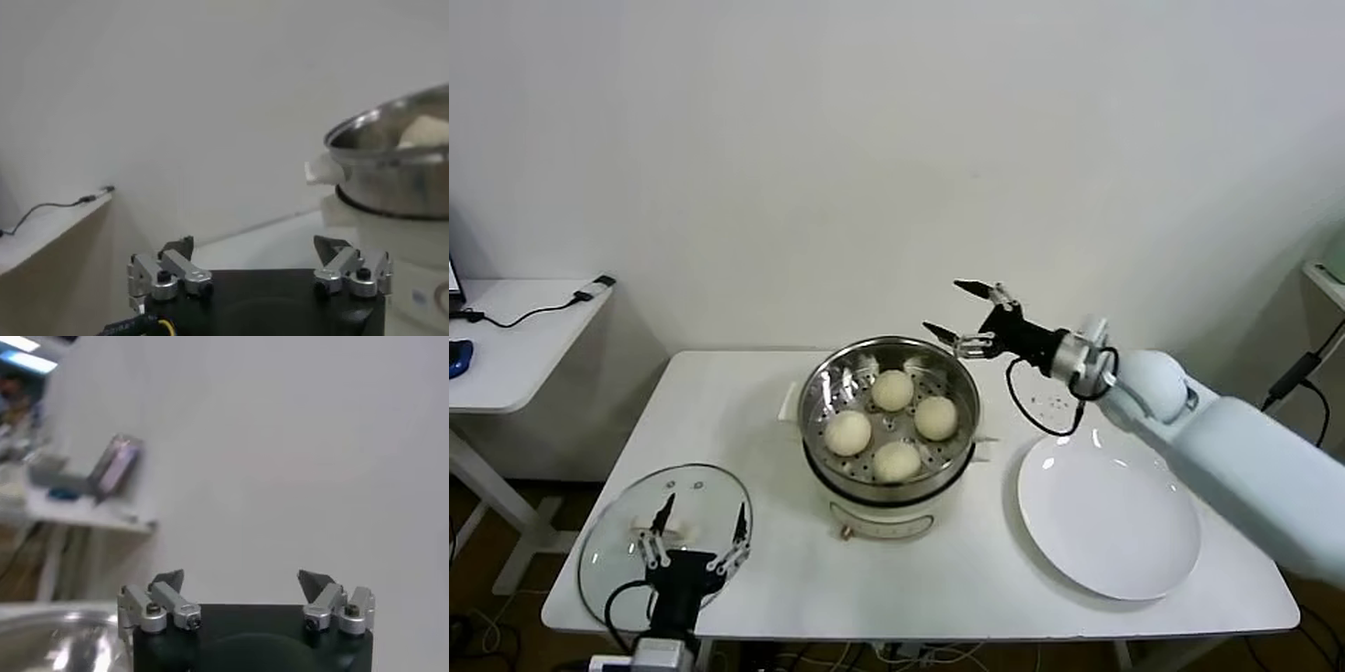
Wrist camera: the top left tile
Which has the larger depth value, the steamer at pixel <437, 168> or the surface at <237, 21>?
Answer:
The surface at <237, 21> lies farther out.
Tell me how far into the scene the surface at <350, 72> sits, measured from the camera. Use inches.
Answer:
Approximately 25.1 in.
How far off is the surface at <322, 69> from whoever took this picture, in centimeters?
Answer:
64.1 cm from the camera.
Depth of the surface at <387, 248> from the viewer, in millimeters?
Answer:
309 mm.
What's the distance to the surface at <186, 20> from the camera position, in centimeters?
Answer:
Close to 64.3 cm.
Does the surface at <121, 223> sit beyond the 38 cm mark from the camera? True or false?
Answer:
true
